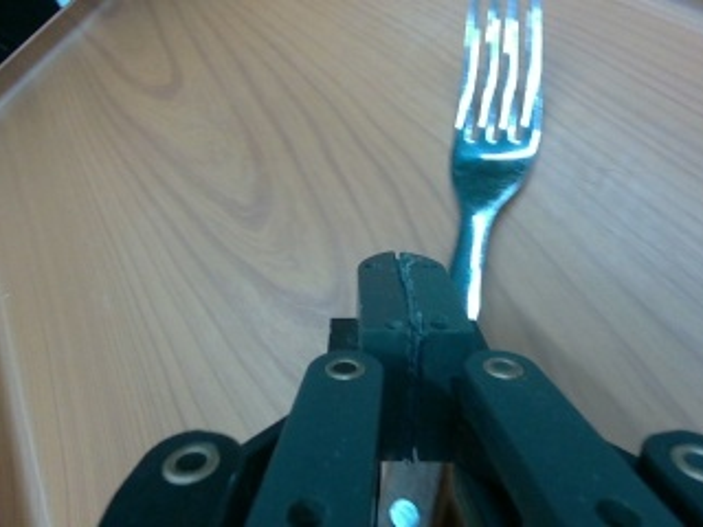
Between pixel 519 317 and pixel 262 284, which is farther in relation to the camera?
pixel 262 284

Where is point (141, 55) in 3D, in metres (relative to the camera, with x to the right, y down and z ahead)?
(-0.103, -0.102, 0.234)

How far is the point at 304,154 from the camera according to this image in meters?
0.168

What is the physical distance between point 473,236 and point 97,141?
18.1cm

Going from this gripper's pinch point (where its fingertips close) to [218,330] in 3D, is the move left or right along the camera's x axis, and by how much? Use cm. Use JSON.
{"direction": "left", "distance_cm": 5.3}

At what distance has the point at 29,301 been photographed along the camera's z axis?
0.197 meters

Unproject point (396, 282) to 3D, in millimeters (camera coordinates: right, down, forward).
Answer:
(9, 4, 93)

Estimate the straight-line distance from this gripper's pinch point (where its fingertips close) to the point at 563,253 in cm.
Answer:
4.7

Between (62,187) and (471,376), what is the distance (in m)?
0.217

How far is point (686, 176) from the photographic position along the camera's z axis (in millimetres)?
118

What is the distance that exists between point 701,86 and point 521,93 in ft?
0.151

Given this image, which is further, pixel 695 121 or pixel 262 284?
pixel 262 284

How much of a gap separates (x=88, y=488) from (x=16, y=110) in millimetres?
218

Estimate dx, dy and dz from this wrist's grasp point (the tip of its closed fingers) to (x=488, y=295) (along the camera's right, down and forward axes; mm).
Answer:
(26, 0, 13)

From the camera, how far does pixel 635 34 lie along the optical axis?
0.456 ft

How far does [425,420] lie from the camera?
3.08 inches

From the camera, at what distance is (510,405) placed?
6.3 centimetres

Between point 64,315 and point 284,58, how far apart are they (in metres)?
0.133

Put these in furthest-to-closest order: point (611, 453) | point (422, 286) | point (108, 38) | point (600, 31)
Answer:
point (108, 38) → point (600, 31) → point (422, 286) → point (611, 453)

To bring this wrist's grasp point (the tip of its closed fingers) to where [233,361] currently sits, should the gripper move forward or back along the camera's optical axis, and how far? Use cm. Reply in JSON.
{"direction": "forward", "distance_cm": 3.5}

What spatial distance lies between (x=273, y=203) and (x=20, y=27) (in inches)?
12.09

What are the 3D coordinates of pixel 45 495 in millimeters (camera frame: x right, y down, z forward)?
(-100, 76, 156)

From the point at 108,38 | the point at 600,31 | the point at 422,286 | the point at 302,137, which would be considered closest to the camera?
the point at 422,286

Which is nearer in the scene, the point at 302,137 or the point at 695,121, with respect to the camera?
the point at 695,121

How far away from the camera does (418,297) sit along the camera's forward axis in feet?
0.287

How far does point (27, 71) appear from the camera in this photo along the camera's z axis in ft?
0.898

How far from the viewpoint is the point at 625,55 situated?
13.8 centimetres
